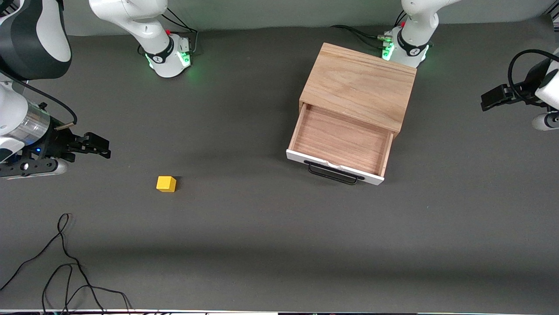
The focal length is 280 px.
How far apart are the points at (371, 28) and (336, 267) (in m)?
1.054
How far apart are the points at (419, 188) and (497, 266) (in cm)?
33.4
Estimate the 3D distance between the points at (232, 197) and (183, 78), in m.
0.588
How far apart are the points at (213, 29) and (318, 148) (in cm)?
81.2
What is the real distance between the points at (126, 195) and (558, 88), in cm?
121.6
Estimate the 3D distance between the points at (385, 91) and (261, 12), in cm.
68.4
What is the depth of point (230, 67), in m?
1.266
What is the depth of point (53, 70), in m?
0.471
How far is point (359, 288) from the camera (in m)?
0.943
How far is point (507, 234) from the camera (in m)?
0.974
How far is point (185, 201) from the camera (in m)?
1.065
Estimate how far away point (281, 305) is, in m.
0.932
